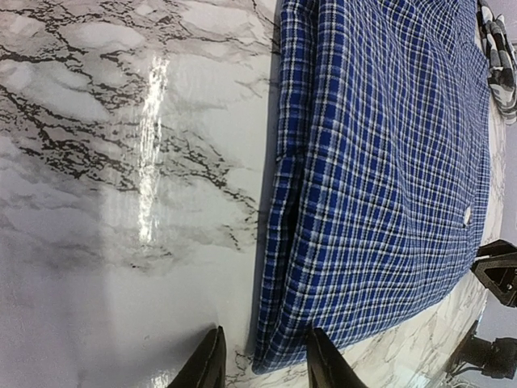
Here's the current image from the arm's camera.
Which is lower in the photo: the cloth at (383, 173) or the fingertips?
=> the fingertips
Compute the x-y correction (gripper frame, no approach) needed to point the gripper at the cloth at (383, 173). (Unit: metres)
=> right: 0.048 m and up: 0.053 m
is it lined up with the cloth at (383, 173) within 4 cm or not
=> nope
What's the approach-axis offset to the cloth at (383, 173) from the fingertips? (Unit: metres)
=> about 0.037 m
